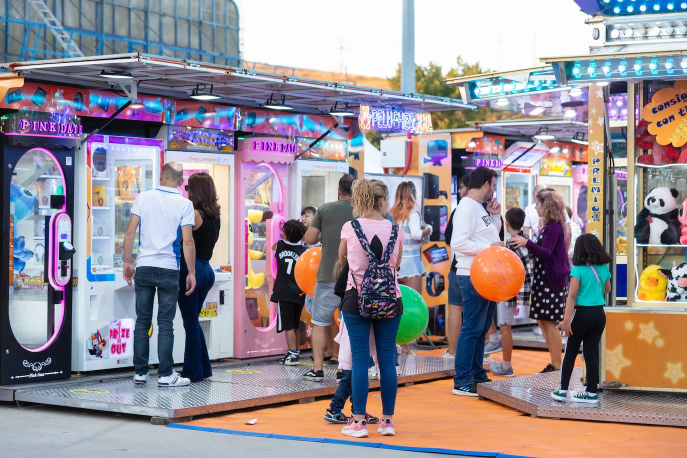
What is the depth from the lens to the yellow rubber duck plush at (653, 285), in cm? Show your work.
Opposite edges: (652, 264), (652, 301)
Actual size across the view ≈ 28.7 cm
Size in the image = 301 − 264 = 37 px
Focal length ≈ 1800 px
Distance = focal length × actual size / size in the image = 1800 × 28.7 / 37 = 1396.2 cm
